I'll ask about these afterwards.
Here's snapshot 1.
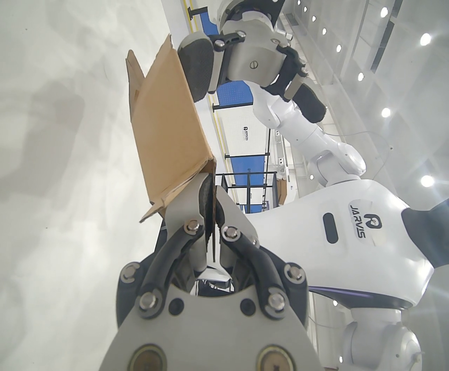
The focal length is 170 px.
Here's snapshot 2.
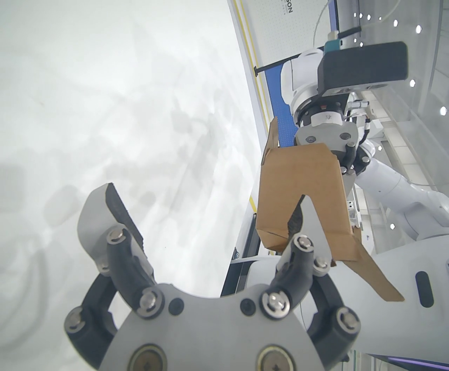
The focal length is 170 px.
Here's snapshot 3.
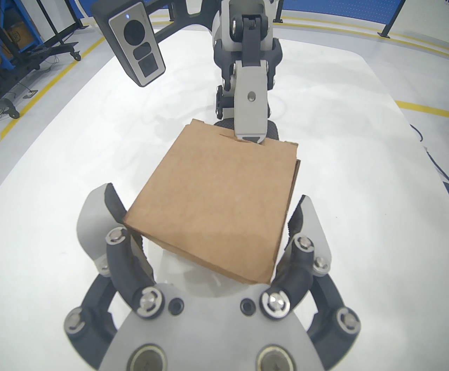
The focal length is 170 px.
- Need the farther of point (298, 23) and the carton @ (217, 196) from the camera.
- point (298, 23)
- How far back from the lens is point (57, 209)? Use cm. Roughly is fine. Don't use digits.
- eighteen centimetres
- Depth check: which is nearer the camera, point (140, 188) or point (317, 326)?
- point (317, 326)
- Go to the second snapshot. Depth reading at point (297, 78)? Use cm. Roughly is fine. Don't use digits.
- twenty-six centimetres
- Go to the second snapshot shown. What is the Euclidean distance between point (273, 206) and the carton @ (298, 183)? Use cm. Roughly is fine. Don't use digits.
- four centimetres
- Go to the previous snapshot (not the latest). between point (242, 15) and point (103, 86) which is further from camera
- point (242, 15)
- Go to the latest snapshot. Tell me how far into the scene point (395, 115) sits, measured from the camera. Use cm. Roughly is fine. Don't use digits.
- twenty-eight centimetres
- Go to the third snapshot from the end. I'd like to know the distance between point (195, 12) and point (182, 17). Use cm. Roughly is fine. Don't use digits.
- thirty-two centimetres
